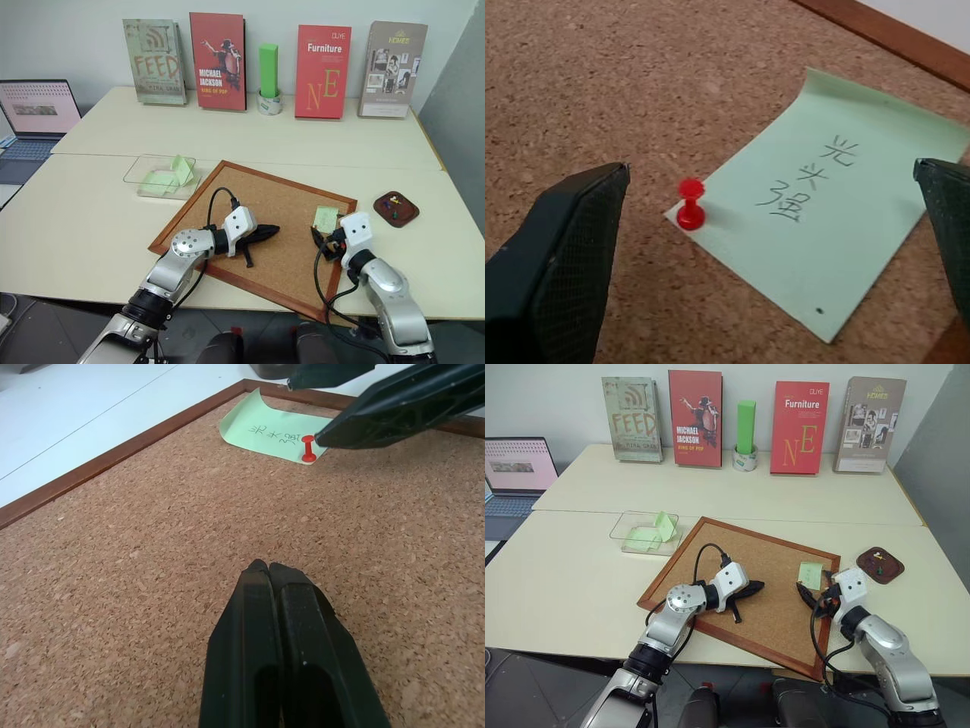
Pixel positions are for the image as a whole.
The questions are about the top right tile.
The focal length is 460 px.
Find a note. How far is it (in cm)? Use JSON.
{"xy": [830, 212], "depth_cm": 11.8}
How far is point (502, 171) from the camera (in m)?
0.128
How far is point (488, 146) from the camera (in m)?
0.134
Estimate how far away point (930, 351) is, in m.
0.095
